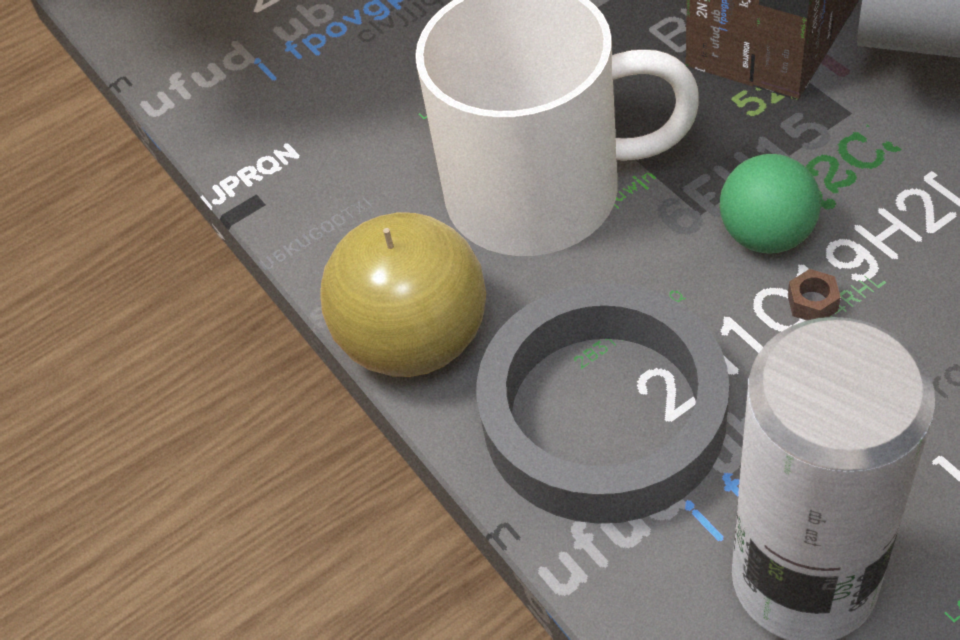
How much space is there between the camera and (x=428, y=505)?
1581mm

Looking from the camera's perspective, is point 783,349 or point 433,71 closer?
point 783,349

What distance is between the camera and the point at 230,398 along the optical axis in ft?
5.597

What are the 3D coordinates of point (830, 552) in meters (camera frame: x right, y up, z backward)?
(0.110, -0.073, -0.414)

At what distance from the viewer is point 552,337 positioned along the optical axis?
1.826 feet

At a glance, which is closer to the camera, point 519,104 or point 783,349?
point 783,349

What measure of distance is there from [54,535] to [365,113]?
1120 mm

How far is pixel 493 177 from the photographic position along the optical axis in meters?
0.558

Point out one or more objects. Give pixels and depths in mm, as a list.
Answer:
- ball (770,203): 551 mm

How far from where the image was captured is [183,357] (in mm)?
1754

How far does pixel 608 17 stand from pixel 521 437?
0.269 meters

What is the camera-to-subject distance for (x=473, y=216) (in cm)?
58.8

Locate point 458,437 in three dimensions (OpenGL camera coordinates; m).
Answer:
(-0.009, -0.048, -0.546)

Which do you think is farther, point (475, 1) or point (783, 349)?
point (475, 1)

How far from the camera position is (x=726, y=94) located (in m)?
0.643

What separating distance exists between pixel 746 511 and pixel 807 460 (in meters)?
0.061

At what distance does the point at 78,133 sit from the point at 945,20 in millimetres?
1703

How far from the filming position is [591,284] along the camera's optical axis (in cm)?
55.4
